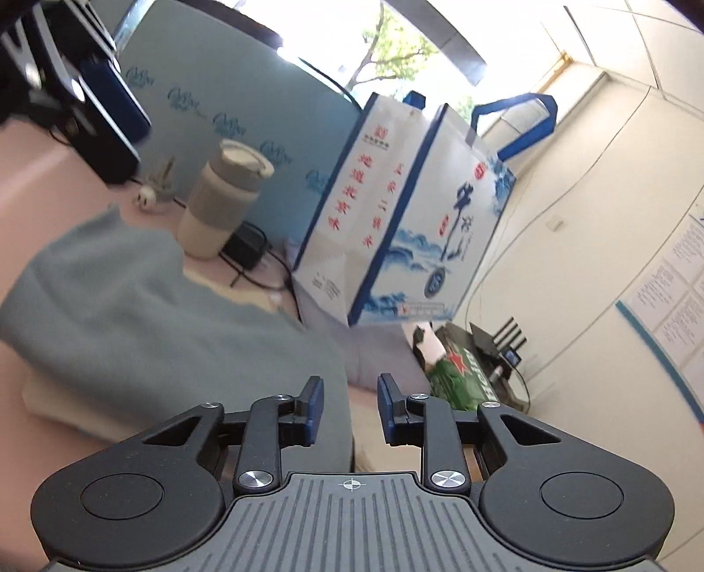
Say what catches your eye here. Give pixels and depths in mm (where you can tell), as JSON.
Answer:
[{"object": "cream garment", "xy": [57, 396]}, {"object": "grey-blue cloth", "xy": [145, 303], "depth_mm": 225}]

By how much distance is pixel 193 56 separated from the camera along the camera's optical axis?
1.075 ft

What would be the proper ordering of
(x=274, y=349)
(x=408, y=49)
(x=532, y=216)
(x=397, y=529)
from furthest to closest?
(x=408, y=49) > (x=532, y=216) > (x=274, y=349) > (x=397, y=529)

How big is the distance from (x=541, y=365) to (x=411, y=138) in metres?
1.471

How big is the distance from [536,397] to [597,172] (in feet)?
4.435

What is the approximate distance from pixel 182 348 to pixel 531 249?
1902 millimetres

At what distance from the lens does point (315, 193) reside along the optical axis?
511mm

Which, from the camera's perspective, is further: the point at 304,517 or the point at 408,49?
the point at 408,49

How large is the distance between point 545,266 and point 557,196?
476 mm

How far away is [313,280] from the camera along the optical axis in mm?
462

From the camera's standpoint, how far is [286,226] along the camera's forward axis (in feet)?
1.762

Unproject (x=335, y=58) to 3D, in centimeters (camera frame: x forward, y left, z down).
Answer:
(307.9, 20.6, -289.3)

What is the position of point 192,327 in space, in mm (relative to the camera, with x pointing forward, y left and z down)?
(247, 132, 19)

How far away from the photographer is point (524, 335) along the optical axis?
156.3 cm

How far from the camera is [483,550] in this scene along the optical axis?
37 millimetres

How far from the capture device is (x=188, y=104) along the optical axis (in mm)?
373

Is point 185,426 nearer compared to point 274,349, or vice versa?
point 185,426

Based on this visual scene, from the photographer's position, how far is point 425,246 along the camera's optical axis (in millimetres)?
411
